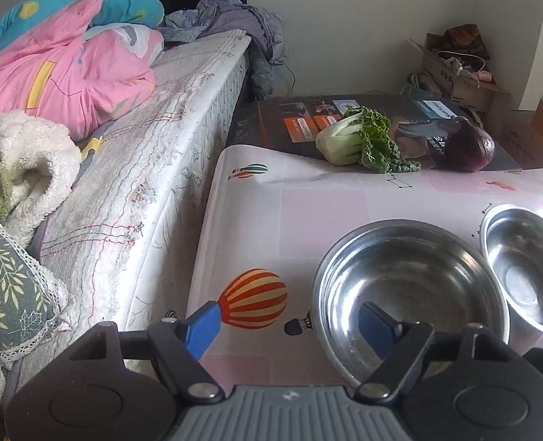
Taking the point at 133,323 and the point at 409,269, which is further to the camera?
the point at 133,323

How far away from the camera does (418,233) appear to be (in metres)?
0.229

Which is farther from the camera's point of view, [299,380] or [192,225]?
[192,225]

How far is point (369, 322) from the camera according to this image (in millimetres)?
117

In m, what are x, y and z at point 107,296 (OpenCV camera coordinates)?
(-0.148, 0.065, 0.222)

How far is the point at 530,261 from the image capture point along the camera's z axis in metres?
0.231

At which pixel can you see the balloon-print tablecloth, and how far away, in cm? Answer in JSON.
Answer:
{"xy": [325, 206], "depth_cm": 33.0}

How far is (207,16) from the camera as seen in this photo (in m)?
1.017

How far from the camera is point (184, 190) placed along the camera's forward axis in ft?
1.567

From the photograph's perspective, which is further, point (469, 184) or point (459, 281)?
point (469, 184)

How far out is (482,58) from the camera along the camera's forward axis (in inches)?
40.12

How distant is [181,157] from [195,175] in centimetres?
12.4

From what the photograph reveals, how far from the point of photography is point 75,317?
194 mm

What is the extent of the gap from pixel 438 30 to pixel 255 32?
3.599 feet

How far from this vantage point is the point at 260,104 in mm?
648

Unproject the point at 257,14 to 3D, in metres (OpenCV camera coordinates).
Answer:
(-0.077, -0.928, 1.059)

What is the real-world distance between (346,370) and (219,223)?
230 mm

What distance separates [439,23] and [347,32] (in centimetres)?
57.9
